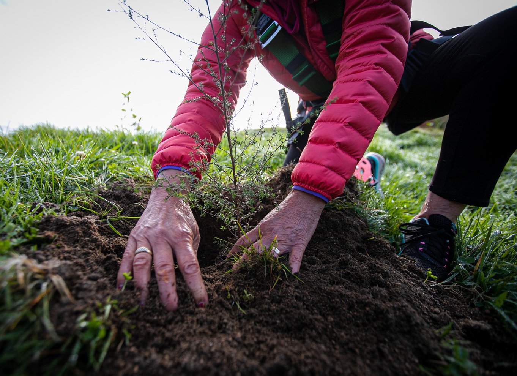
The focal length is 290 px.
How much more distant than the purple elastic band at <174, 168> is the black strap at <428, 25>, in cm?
~18.7 cm.
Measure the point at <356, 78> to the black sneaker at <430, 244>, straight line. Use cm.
~37.7 cm.
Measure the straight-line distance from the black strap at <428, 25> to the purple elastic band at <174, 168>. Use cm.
~73.9 cm.
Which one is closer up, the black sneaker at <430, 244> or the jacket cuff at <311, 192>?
The jacket cuff.
